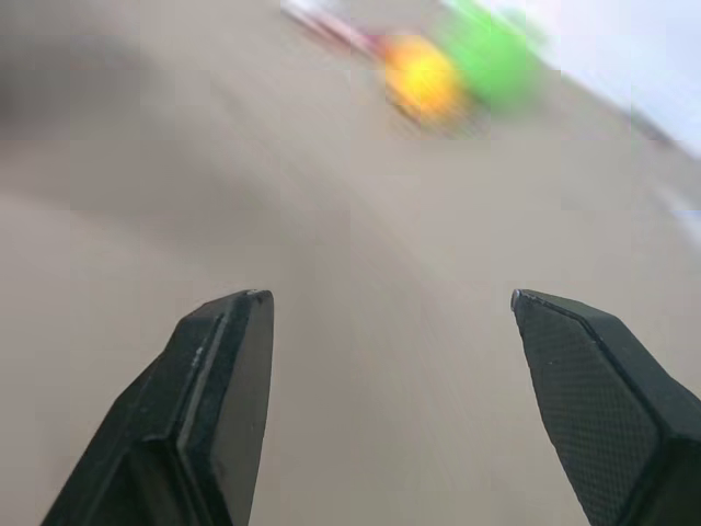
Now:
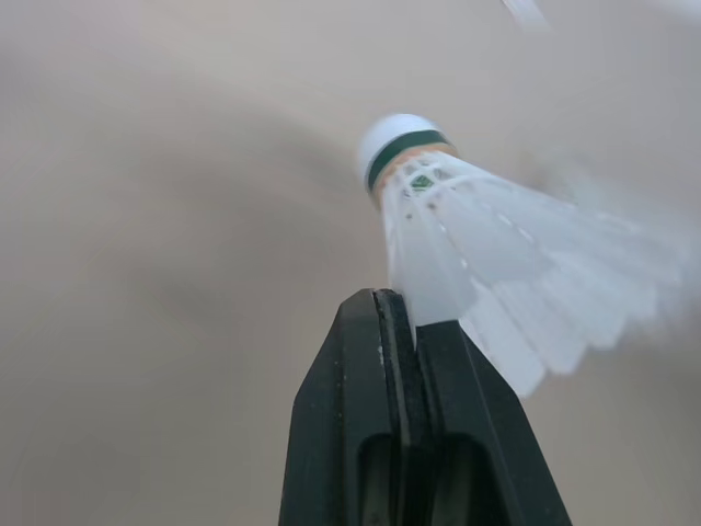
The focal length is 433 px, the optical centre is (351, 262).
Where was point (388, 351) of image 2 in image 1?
moved
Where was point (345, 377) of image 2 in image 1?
on the gripper
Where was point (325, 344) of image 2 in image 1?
on the gripper
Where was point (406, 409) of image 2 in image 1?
moved
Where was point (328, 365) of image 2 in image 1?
on the gripper
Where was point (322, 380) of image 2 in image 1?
on the gripper
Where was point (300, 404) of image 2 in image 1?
on the gripper
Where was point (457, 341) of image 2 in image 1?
on the gripper
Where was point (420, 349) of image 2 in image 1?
on the gripper
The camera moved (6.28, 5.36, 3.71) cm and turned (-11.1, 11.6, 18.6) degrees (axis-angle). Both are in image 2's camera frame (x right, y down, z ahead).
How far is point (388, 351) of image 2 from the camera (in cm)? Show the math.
Match in image 1: it moved, so can't triangulate
Depth by eye ≈ 6.7 cm
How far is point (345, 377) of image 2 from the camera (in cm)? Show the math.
Match in image 1: it moves with the camera, so can't triangulate
Depth by eye ≈ 6.3 cm
